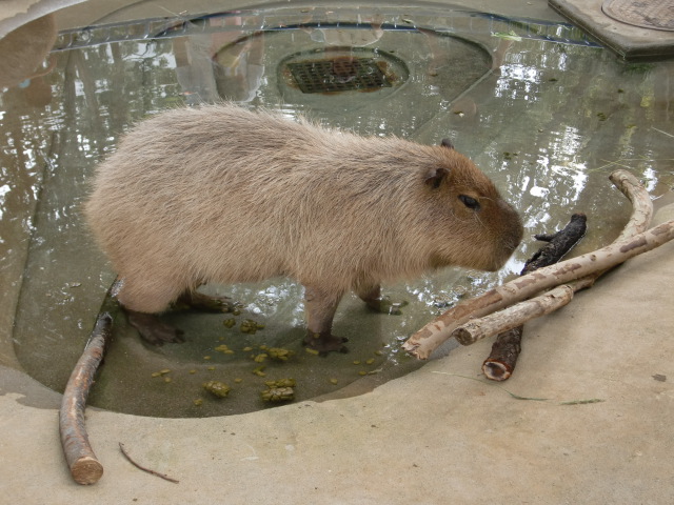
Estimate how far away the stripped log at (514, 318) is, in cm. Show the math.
Endpoints: (456, 338), (575, 292)
Actual size ≈ 30.8 cm
Size in pixels = √((575 − 456)² + (338 − 292)²) = 128 px
Focal length ≈ 1280 px
Distance from the camera = focal length × actual size / size in pixels = 1280 × 30.8 / 128 = 308.0 cm
